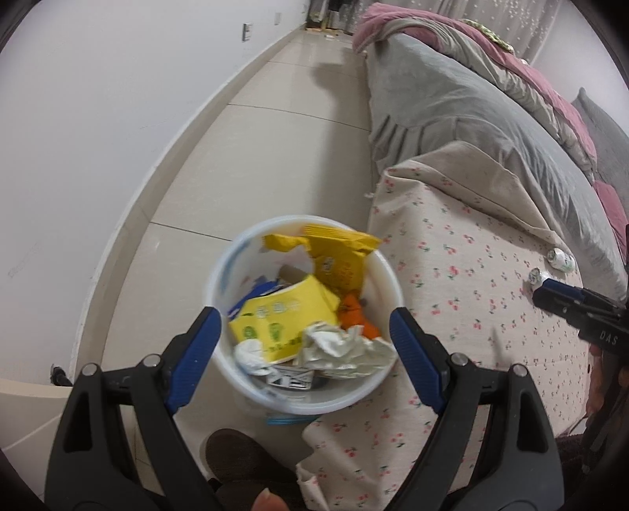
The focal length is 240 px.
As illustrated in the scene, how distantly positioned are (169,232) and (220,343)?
46.6 cm

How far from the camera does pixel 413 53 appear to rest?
1.377 feet

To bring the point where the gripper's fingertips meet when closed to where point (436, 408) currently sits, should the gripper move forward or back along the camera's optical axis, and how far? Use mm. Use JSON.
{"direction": "back", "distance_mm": 74}

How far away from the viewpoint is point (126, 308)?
1.444 feet

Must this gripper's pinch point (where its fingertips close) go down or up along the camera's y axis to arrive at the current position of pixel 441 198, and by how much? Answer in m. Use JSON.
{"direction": "up", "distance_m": 0.099}

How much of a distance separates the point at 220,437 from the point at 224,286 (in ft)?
1.110

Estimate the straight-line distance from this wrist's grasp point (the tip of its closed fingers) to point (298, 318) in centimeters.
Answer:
10.5

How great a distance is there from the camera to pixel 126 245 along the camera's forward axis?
0.461m

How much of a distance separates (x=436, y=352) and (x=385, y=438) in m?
0.160

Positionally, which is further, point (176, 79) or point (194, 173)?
point (194, 173)

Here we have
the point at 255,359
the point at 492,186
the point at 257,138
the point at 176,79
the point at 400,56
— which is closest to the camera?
the point at 255,359

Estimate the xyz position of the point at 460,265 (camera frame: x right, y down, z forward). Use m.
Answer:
(0.181, 0.020, 0.240)

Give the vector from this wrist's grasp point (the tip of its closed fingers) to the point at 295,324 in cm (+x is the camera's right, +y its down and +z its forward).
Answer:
(-0.9, 4.0, 9.8)

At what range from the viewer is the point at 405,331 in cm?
9.0

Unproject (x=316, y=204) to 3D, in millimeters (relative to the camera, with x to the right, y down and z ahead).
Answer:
(32, -116, 645)

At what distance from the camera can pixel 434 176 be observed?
271mm

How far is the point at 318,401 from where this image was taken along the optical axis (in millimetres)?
175

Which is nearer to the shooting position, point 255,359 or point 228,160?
point 255,359

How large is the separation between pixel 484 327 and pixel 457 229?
5.01 inches

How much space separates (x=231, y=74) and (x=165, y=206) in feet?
2.025

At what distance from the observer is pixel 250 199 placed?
0.621m

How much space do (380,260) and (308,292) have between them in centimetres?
8.1

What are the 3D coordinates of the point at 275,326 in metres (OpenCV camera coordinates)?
(-0.028, 0.075, 0.224)

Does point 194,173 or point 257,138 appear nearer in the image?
point 194,173

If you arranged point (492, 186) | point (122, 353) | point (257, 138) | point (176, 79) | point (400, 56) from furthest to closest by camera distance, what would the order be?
1. point (257, 138)
2. point (400, 56)
3. point (176, 79)
4. point (122, 353)
5. point (492, 186)

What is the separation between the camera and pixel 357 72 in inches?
46.39

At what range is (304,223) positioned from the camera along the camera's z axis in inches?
9.65
